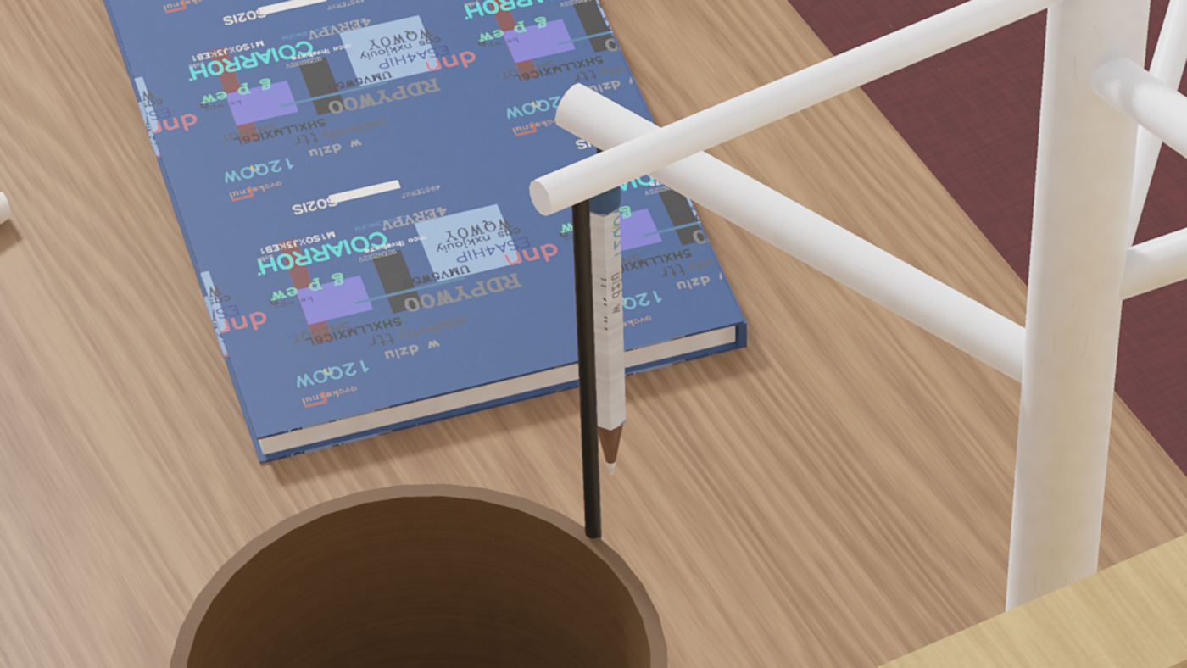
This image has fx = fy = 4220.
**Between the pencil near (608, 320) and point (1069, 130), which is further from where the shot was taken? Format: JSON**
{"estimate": "pencil near (608, 320)"}

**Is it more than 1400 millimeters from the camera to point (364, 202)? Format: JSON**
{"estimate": false}

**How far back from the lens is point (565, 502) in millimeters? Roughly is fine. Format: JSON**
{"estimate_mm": 1046}

